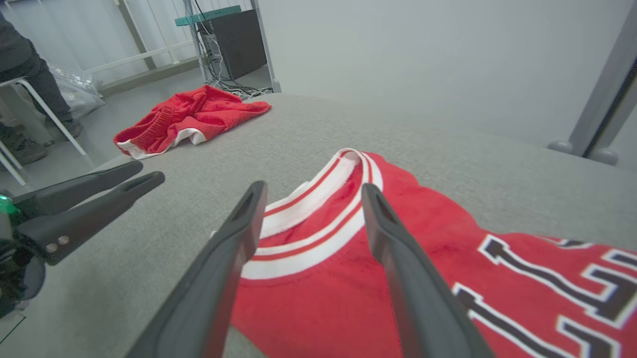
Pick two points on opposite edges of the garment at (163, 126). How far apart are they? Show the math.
Real size ≈ 21.3 cm
Endpoints: (116, 144), (240, 99)
Size in pixels = √((240 - 116)² + (144 - 99)²) = 132 px
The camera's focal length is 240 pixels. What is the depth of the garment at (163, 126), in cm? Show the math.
Depth = focal length × real size / size in pixels = 240 × 21.3 / 132 = 38.7 cm
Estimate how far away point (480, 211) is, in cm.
19.9
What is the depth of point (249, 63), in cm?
205.1
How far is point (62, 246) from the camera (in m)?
0.130
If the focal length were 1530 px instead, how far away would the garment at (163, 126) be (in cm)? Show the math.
Depth = focal length × real size / size in pixels = 1530 × 21.3 / 132 = 246.9 cm
